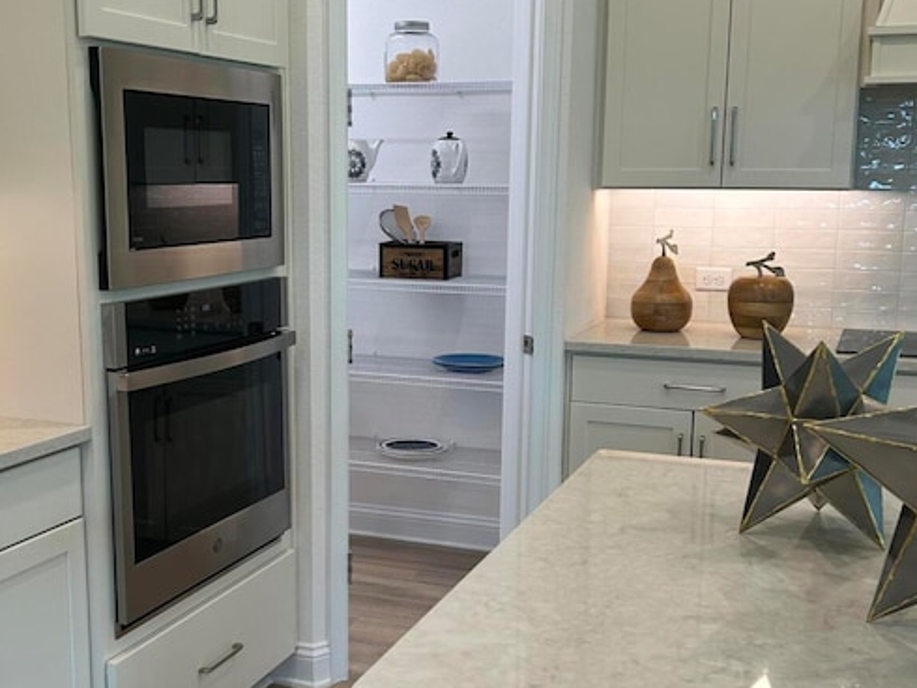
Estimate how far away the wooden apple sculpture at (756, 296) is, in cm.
365.4
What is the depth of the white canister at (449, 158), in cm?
446.9
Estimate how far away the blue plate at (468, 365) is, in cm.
454.7
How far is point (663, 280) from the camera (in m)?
3.73
